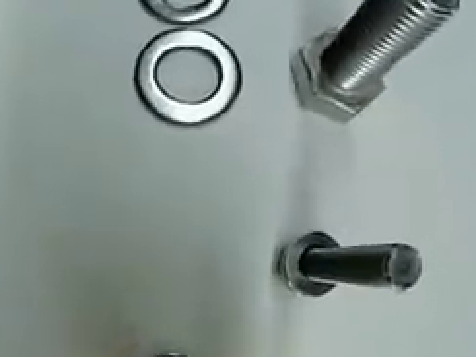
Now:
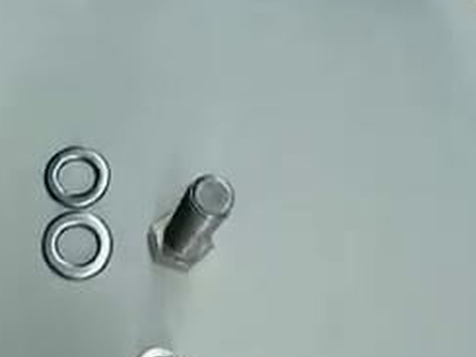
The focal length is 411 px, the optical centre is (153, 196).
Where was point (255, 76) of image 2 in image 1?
out of view
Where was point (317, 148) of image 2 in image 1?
out of view
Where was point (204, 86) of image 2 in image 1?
out of view
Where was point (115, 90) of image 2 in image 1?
out of view
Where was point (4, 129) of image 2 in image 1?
out of view
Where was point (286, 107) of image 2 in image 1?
out of view
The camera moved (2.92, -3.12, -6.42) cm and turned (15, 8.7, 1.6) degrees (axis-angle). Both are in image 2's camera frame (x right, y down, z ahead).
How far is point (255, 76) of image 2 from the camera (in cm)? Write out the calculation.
Match in image 1: out of view, so can't triangulate
Depth ~ 27.3 cm
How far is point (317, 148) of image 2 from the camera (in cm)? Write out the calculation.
Match in image 1: out of view, so can't triangulate
Depth ~ 25.7 cm
